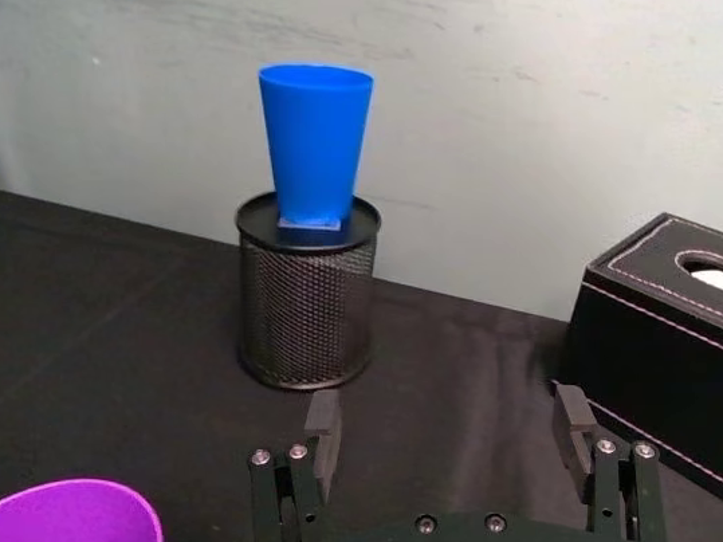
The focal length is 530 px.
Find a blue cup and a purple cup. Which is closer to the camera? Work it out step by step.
Blue cup: at (315, 103), depth ≈ 26.6 cm
Purple cup: at (79, 517), depth ≈ 16.3 cm
Compare the depths: 16.3 < 26.6
Closer to the camera: purple cup
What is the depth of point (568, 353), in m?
0.317
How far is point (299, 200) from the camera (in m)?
0.297
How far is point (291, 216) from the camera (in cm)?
30.4
